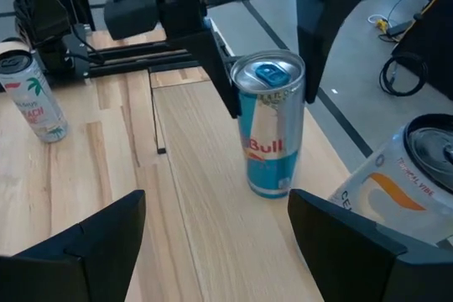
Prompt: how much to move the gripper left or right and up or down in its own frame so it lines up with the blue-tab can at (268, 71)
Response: right 4.3 centimetres, then up 4.1 centimetres

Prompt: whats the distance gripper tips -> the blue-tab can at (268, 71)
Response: ~12.3 centimetres

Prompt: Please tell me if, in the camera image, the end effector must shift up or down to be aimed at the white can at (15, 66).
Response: up

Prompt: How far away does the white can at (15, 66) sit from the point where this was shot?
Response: ~37.9 centimetres

